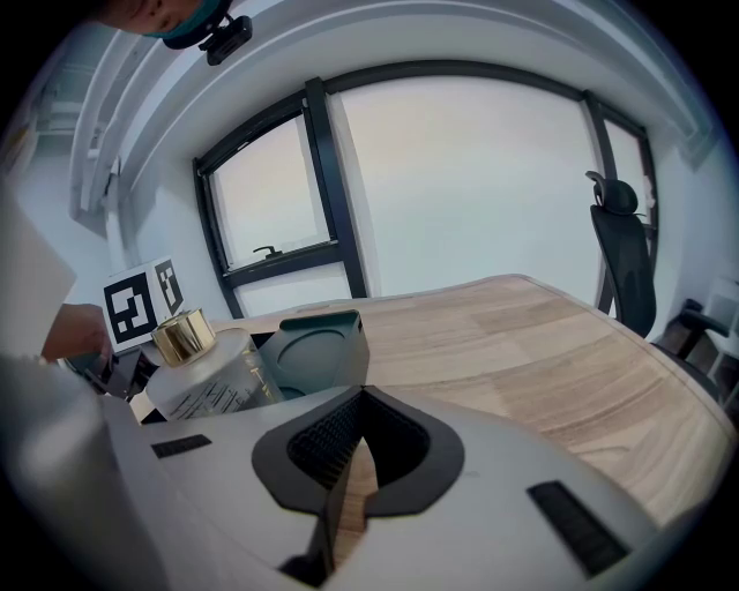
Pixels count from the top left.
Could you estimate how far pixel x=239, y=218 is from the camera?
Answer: Approx. 81.3 centimeters
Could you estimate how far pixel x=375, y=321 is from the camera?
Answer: Approx. 37.9 centimeters
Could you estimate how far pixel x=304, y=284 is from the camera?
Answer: Approx. 88.6 centimeters
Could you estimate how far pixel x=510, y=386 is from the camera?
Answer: Approx. 15.4 centimeters
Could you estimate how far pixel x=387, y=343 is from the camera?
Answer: Approx. 29.4 centimeters
